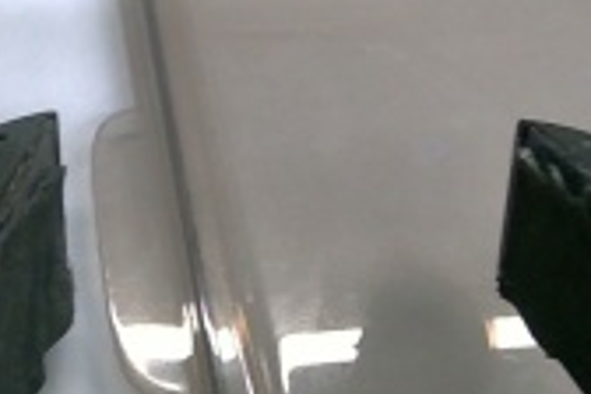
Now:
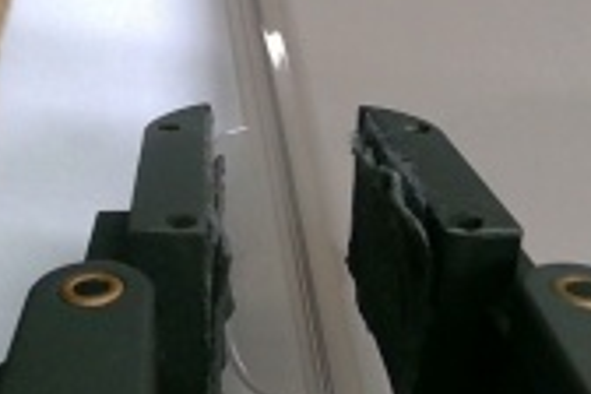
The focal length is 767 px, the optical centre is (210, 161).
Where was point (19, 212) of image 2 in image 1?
out of view
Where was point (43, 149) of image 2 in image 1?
out of view
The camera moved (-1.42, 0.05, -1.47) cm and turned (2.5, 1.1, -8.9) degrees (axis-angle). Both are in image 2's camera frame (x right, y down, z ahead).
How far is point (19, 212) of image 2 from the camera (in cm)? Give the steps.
In image 1: out of view, so can't triangulate
Depth by eye ≈ 12.0 cm
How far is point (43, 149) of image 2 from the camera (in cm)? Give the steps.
In image 1: out of view, so can't triangulate
Depth by eye ≈ 12.7 cm
